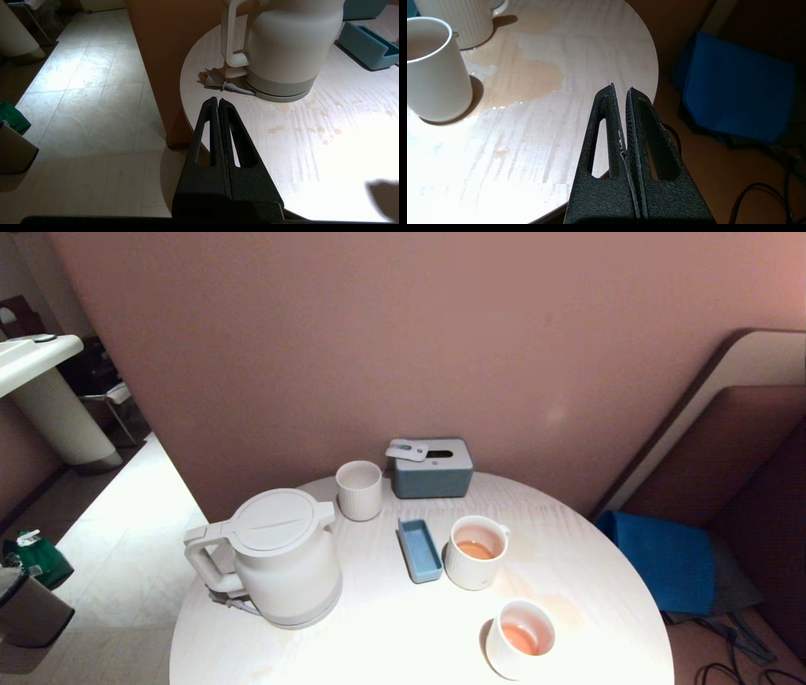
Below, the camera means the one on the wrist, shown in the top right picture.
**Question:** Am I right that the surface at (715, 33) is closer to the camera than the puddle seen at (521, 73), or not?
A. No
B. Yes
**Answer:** A

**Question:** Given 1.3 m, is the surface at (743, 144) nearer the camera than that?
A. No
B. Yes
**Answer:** B

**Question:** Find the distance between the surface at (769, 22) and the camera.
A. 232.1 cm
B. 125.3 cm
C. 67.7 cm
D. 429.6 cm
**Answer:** C

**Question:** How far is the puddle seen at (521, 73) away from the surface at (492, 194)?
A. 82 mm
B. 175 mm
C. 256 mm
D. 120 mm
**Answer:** B

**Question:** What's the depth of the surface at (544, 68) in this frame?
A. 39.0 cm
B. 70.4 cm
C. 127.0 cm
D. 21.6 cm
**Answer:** A

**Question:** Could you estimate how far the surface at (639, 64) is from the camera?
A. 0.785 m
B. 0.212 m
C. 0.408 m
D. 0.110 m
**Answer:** C

